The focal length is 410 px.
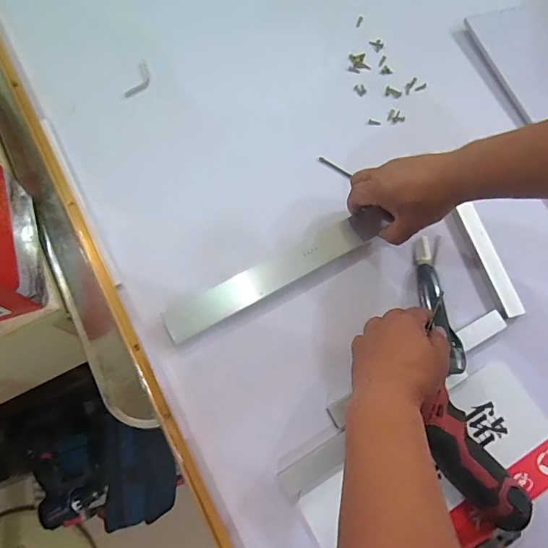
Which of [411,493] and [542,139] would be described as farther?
[542,139]

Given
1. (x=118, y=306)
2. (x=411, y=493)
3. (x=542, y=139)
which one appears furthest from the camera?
(x=118, y=306)

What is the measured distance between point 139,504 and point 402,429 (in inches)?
28.74

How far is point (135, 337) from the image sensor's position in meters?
0.482

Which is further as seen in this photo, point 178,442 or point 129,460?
point 129,460

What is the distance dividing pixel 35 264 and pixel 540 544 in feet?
2.152

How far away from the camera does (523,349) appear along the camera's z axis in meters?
0.514

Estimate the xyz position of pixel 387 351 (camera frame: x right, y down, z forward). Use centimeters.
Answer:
(10.9, 7.5, 39.2)

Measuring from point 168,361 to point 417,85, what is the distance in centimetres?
56.2

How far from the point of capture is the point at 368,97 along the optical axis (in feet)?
2.093

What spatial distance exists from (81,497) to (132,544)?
0.891 ft

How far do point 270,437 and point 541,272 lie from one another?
42.0cm

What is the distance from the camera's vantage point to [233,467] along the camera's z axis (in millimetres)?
447

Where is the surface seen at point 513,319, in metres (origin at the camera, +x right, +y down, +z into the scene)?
(0.302, 0.058, 0.515)

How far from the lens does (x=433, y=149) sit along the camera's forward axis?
62.3 centimetres

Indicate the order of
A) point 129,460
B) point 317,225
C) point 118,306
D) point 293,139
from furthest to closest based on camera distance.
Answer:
point 129,460, point 293,139, point 317,225, point 118,306

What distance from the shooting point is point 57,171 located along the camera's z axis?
21.55 inches

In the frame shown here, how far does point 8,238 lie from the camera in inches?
17.93

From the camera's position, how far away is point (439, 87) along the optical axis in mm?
650

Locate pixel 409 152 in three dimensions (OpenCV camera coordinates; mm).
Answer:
(207, -186, 625)

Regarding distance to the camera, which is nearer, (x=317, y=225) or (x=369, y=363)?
(x=369, y=363)

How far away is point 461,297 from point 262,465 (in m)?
0.324

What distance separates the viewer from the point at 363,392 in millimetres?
365
